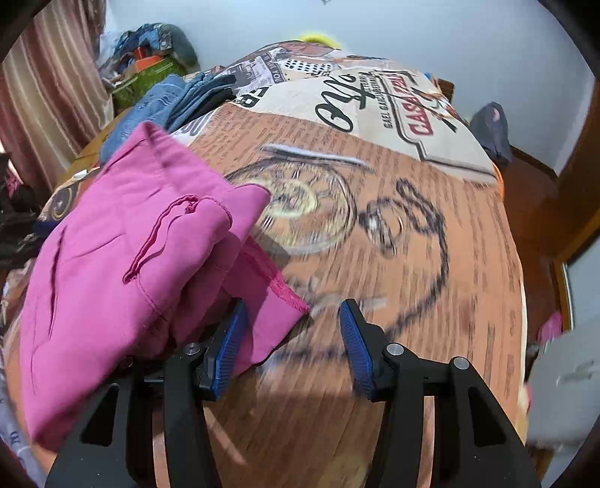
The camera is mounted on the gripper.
Question: Give the depth of the spot at 436,127 relative to the camera.
Answer: 25.7 cm

Question: Could you estimate how far the spot at 420,212 is from the camera?
Answer: 20.2 cm

Question: For the spot at 371,71 and the spot at 261,95, whose distance to the camera is larger?
Answer: the spot at 371,71

Question: What distance is the spot at 237,160 from the camera at?
Answer: 23.9 cm

